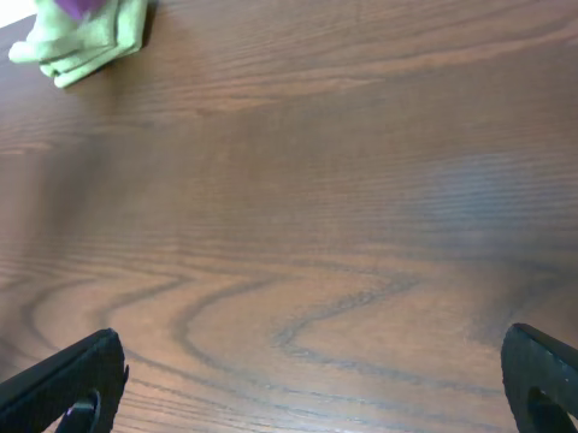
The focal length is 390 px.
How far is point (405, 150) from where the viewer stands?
303mm

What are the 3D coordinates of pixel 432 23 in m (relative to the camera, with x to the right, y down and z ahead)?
(0.128, -0.172, 0.340)

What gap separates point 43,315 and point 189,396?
20.7cm

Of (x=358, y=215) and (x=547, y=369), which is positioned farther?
(x=358, y=215)

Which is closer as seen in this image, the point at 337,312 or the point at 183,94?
the point at 337,312

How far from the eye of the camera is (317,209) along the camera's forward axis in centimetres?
31.6

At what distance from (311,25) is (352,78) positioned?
0.10 metres

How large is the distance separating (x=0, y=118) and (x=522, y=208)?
74.0 centimetres

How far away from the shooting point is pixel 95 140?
0.49 meters

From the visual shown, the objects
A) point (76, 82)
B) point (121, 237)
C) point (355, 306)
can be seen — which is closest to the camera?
point (355, 306)

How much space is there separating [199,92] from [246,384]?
315 mm

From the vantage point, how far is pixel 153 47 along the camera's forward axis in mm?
524

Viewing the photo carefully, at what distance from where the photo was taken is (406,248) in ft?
0.89

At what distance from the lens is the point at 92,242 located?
1.370 ft

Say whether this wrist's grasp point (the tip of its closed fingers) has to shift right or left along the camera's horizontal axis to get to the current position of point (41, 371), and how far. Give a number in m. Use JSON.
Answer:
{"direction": "left", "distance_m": 0.049}

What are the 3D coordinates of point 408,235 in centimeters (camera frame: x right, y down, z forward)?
(8.5, 1.3, 27.5)

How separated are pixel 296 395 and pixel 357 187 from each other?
158mm

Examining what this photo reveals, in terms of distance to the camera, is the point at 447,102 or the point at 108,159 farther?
the point at 108,159

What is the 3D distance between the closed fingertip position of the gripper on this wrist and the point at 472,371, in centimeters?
17.7

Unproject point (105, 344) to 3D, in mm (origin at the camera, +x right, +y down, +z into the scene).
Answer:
(-42, 29, 90)

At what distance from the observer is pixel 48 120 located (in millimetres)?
565

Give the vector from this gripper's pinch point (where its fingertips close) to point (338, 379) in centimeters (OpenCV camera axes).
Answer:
(2.9, 7.3, 16.1)

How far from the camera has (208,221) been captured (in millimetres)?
359

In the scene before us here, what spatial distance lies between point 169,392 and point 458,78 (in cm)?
33.8

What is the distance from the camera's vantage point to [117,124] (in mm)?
487

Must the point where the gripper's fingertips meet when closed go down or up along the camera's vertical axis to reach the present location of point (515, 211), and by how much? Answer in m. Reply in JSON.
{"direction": "up", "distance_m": 0.038}

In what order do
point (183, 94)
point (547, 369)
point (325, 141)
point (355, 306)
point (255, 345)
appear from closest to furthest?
point (547, 369) < point (355, 306) < point (255, 345) < point (325, 141) < point (183, 94)
